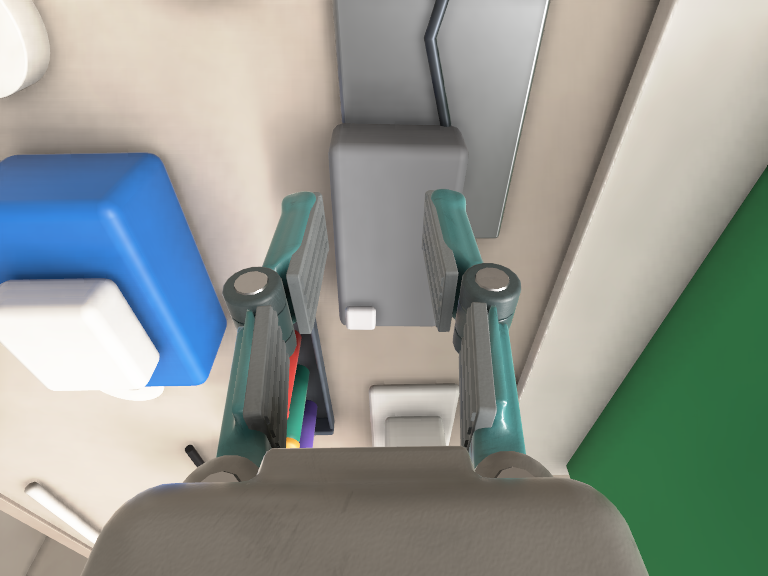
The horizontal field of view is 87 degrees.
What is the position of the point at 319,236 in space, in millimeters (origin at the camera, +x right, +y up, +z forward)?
(-21, 17, 132)

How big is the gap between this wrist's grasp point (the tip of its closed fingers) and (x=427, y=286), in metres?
0.12

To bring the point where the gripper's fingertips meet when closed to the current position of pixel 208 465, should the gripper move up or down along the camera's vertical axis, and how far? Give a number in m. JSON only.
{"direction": "down", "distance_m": 0.045}

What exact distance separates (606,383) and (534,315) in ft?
0.36

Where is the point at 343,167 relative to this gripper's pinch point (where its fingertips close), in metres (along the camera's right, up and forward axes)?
(-0.017, 0.045, 0.063)

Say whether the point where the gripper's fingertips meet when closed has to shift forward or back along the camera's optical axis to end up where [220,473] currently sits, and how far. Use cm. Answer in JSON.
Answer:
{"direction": "back", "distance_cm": 6.9}

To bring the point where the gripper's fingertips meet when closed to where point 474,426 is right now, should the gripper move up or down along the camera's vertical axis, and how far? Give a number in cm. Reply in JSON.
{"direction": "down", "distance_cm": 4.2}

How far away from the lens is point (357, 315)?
26.1 cm

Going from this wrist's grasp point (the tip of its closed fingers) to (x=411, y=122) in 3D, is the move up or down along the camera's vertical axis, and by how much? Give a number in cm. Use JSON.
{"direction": "up", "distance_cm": 7.5}

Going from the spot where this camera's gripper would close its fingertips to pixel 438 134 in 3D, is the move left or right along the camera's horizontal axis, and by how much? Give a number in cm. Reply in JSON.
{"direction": "right", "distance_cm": 3.1}

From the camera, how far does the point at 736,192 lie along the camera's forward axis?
23.9cm

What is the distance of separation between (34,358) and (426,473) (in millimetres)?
250

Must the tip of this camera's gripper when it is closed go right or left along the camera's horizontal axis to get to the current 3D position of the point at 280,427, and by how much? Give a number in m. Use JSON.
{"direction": "left", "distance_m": 0.020}

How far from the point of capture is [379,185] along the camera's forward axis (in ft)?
0.67

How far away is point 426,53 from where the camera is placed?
196mm

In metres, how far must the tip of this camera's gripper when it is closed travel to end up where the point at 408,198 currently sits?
0.08

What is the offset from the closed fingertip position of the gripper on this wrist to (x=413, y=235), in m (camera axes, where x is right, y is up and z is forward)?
(0.020, 0.015, 0.091)

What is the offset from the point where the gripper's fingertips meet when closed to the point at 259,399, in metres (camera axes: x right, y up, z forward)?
(-0.021, -0.036, -0.056)

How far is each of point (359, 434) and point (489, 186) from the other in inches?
13.14

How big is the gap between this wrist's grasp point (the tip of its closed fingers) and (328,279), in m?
0.17
